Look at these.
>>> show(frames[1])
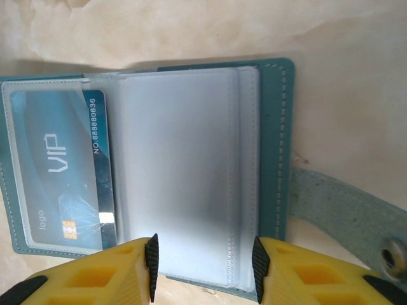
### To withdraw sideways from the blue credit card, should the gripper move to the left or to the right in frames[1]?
Right

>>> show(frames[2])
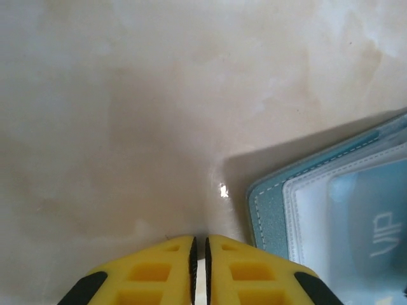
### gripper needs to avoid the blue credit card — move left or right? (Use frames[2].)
Left

